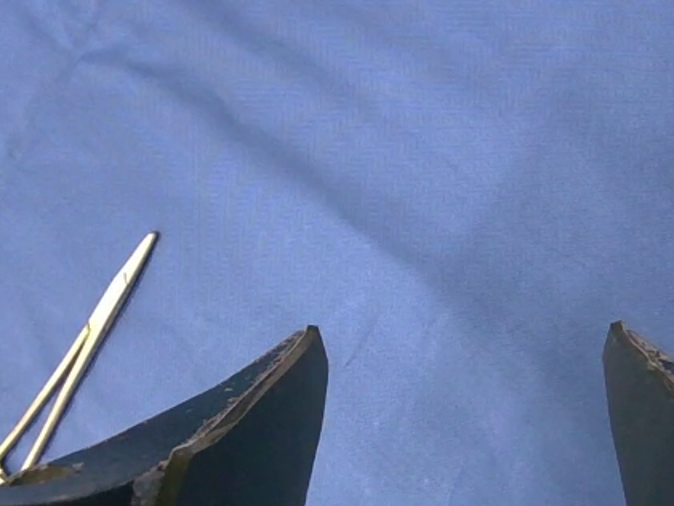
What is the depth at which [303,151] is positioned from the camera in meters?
0.247

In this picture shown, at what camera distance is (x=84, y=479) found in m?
0.076

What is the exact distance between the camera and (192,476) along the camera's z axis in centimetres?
8.2

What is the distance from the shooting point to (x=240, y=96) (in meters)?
0.261

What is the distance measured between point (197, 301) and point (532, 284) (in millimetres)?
121

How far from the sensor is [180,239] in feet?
0.873

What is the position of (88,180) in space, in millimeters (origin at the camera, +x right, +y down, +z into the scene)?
(-93, -28, 289)

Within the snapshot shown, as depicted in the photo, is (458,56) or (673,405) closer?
(673,405)

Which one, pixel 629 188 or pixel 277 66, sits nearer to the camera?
pixel 629 188

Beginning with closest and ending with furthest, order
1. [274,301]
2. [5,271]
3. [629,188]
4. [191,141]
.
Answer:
[629,188]
[274,301]
[191,141]
[5,271]

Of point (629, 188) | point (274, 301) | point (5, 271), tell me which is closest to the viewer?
point (629, 188)

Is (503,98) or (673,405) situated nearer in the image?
(673,405)

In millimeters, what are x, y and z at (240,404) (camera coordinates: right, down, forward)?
(-13, 22, 103)

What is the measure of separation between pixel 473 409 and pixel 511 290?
0.125 ft

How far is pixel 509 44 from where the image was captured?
0.216 m

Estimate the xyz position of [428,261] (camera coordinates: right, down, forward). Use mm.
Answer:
(30, 3, 220)

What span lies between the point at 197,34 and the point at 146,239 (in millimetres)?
79

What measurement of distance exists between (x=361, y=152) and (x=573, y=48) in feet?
0.253

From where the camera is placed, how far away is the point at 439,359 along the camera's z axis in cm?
21.4

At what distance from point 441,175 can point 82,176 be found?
14.7 centimetres

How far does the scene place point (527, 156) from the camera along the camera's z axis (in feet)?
0.685

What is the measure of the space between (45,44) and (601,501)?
0.275m

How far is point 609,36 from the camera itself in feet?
0.661
